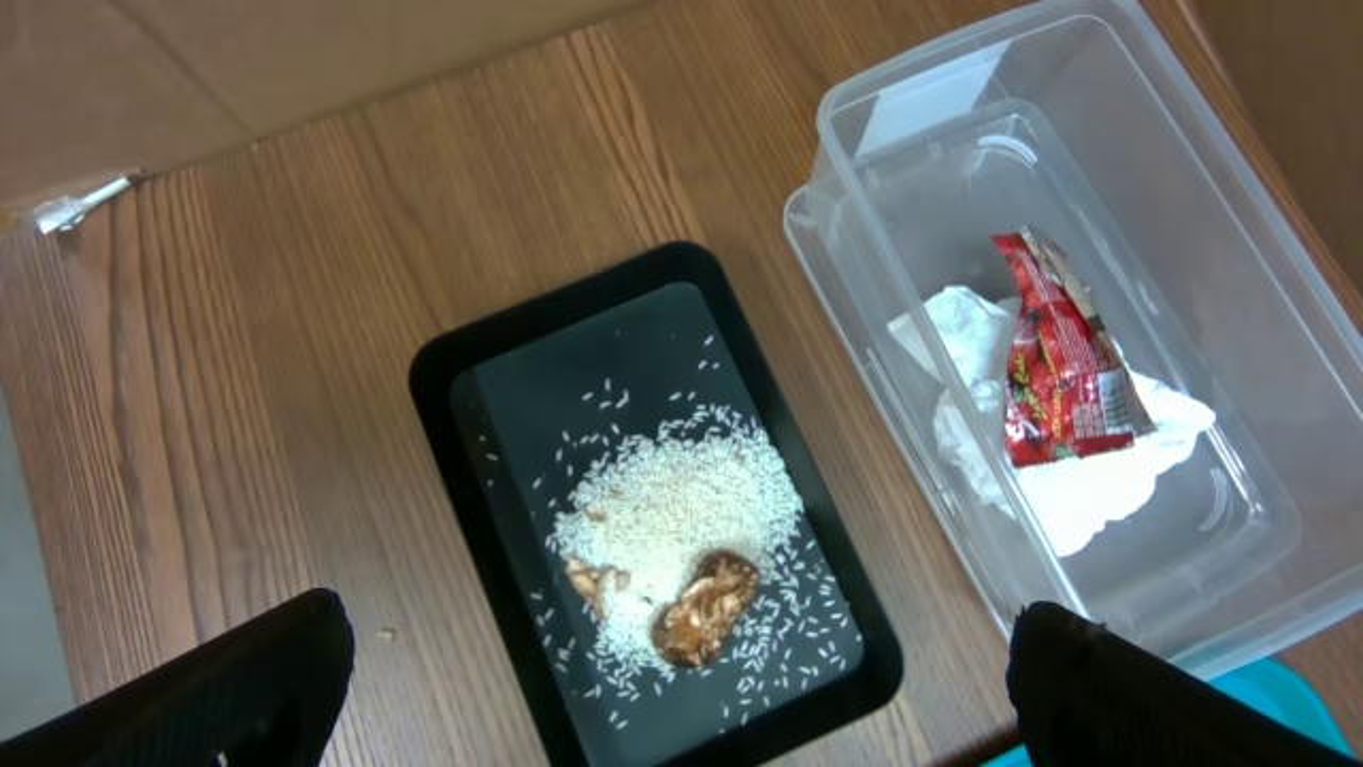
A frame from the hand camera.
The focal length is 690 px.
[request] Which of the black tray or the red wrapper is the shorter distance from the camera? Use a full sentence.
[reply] From the camera's viewpoint, the closer of the black tray and the red wrapper is the red wrapper.
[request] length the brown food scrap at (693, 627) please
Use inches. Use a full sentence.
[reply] Lengthwise, the brown food scrap at (693, 627) comes in at around 2.7 in.
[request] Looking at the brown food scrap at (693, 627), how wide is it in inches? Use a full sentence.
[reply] Measured across, the brown food scrap at (693, 627) comes to 1.3 in.
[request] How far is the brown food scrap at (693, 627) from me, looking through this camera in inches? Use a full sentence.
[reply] From the look of it, the brown food scrap at (693, 627) is 15.0 in from the camera.
